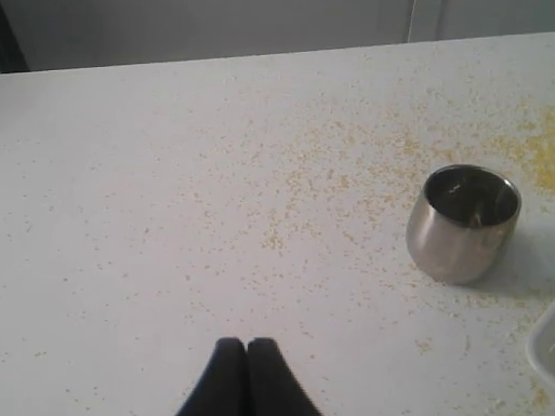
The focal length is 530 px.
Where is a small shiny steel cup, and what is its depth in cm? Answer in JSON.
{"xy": [466, 211], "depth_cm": 41.9}
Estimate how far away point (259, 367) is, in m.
0.100
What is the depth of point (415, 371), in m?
0.384
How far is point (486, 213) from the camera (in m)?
0.411
